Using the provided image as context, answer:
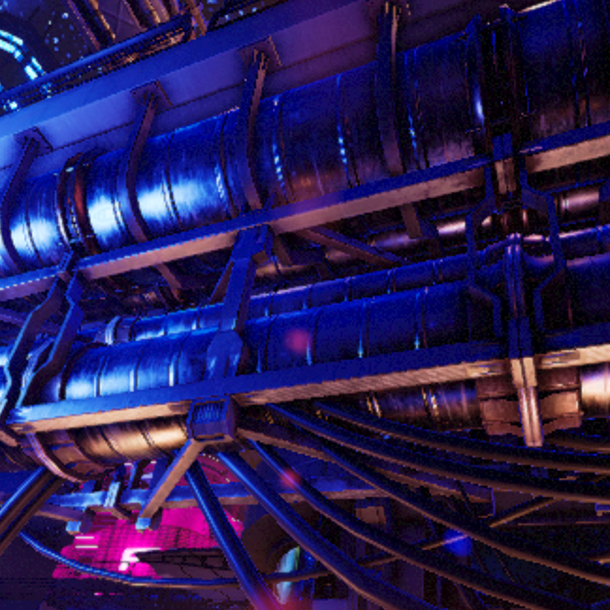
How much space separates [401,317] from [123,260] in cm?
354

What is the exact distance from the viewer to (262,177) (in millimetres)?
6850

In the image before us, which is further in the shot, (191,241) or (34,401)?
(191,241)

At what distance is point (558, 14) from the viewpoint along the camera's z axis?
6037mm

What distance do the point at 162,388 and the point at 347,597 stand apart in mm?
3922

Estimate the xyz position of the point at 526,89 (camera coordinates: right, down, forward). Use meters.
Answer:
(1.98, -1.87, 5.94)

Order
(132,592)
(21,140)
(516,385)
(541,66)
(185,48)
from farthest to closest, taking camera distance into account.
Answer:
(132,592), (21,140), (185,48), (541,66), (516,385)

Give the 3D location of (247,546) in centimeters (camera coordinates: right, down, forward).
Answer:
(-108, 450, 1054)

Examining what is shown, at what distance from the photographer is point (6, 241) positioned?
7.83 metres

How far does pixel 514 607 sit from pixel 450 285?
479cm

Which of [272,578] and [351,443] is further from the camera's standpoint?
[272,578]

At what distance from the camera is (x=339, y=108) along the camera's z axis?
659 cm

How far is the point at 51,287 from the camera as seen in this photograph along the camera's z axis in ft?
24.1

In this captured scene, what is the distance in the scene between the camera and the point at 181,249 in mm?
6918

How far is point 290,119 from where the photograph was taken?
6.80 metres

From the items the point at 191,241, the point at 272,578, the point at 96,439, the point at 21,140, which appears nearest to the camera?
the point at 272,578

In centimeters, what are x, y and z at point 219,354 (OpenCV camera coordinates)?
(-78, 48, 544)

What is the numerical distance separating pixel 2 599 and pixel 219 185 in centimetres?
2493

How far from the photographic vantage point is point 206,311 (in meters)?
7.55

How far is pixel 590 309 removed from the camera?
15.3ft

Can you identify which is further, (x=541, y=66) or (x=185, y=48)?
(x=185, y=48)

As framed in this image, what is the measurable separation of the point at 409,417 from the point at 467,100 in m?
3.03

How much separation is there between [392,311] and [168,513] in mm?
58166
